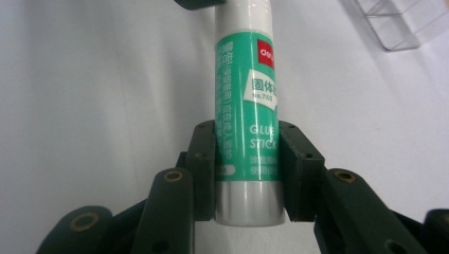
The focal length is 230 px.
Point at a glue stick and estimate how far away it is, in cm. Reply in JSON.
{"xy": [248, 184], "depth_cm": 6.7}
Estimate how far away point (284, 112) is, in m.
0.161
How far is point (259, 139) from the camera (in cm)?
7.1
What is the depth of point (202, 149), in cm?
6.8
